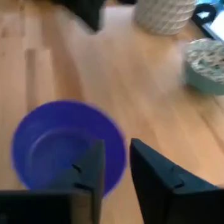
1. From the wrist camera view, how far is the purple bowl at (64,149) from the fingertips?
Looks like 6.2 inches.
